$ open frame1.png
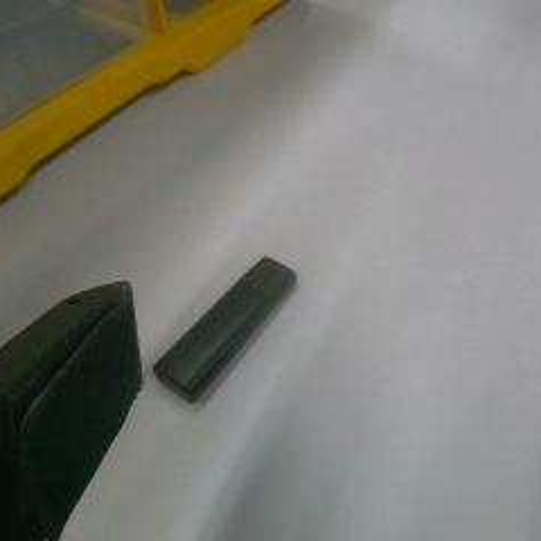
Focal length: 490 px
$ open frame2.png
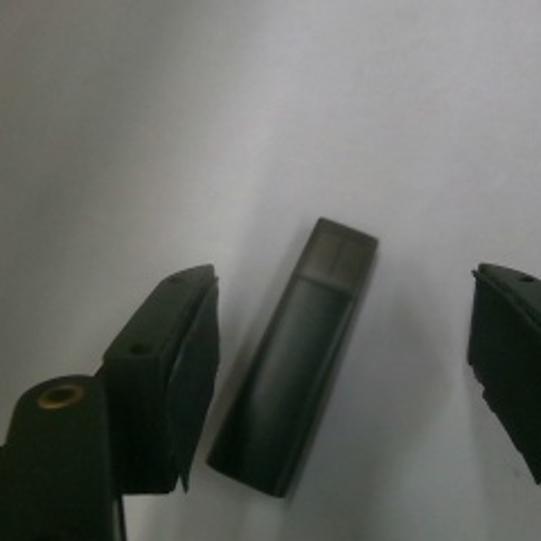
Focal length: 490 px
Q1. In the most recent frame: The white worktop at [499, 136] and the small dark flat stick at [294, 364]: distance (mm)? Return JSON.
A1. {"estimate_mm": 85}

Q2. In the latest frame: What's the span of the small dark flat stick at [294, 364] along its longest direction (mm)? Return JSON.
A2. {"estimate_mm": 62}

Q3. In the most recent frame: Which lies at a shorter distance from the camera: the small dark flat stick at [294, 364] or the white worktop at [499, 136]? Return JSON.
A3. {"estimate": "small dark flat stick"}

